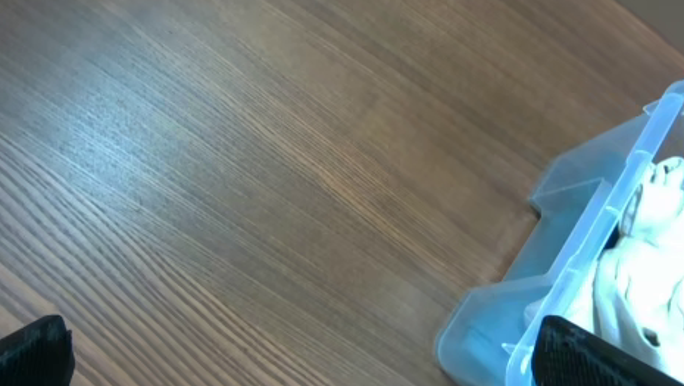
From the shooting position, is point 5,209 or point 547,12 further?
point 547,12

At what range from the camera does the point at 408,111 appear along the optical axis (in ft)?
1.44

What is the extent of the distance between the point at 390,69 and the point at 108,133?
25.2cm

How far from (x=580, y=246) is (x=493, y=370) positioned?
0.309 feet

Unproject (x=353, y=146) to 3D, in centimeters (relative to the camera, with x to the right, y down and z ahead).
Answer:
(0.9, -4.1, 41.8)

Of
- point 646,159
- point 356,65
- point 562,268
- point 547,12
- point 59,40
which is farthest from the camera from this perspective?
point 547,12

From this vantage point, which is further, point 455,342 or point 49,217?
point 455,342

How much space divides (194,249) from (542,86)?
370 millimetres

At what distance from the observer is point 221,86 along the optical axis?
0.39 m

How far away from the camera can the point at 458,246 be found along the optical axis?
16.82 inches

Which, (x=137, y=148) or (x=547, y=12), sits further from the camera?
(x=547, y=12)

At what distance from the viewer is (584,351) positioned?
0.274 feet

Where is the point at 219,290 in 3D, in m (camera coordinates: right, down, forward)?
(-0.094, 0.075, 0.363)

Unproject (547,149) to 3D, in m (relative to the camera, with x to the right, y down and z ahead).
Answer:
(0.198, -0.043, 0.475)

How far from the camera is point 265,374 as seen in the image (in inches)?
14.22

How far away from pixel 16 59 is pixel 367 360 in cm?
36.4

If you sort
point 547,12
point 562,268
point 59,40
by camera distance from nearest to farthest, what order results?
point 562,268 → point 59,40 → point 547,12

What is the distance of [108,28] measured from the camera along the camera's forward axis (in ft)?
1.23

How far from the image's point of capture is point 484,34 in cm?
48.2

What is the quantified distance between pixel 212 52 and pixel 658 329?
0.37 m

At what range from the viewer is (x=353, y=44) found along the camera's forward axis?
0.44 metres

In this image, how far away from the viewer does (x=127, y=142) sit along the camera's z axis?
36.3 centimetres

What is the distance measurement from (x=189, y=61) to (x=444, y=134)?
0.778 feet
